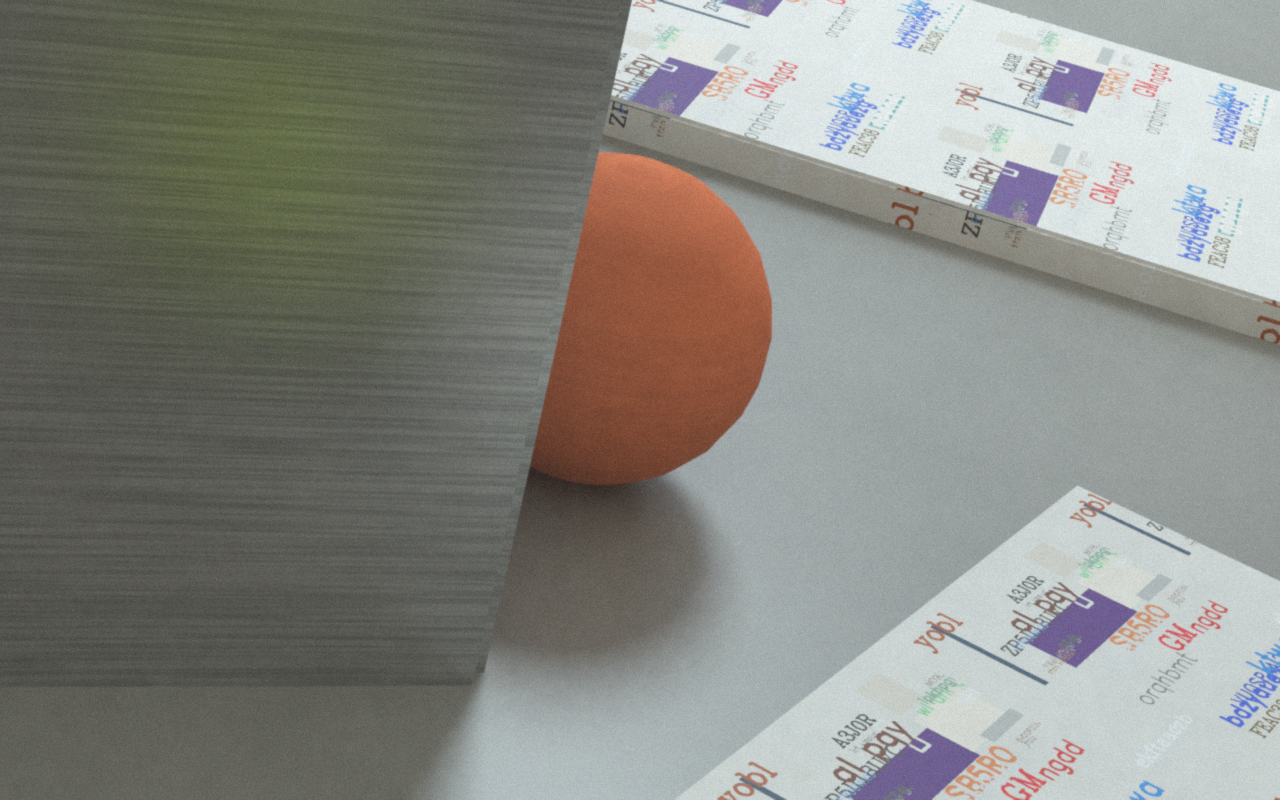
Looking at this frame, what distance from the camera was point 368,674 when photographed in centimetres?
39.8

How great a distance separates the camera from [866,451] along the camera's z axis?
0.500 metres

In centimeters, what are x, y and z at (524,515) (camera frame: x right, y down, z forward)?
(-1.9, 1.9, 45.3)

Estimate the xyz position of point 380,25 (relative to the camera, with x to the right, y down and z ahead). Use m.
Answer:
(-0.033, -0.048, 0.347)

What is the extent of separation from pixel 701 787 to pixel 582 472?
106 mm

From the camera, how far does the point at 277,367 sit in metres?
0.368

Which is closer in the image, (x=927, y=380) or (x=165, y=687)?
(x=165, y=687)

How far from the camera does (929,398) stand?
52.6 cm

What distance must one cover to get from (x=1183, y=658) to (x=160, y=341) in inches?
6.39

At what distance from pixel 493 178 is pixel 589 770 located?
9.0 cm

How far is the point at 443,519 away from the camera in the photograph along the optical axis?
388mm

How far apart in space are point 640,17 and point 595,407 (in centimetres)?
24.1

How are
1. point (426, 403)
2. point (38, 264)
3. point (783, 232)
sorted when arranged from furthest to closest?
point (783, 232)
point (426, 403)
point (38, 264)

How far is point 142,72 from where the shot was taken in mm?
340

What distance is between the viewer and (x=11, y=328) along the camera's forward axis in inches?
13.89

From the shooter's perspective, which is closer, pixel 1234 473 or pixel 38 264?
pixel 38 264

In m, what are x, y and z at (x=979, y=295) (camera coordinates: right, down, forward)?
(0.073, -0.022, 0.575)

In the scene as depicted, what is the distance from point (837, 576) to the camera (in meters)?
0.457

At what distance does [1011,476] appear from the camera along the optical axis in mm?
504

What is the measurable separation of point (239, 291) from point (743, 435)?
0.509 feet

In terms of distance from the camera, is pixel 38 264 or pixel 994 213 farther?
pixel 994 213

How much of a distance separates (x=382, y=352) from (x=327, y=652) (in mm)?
50

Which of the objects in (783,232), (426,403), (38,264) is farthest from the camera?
(783,232)
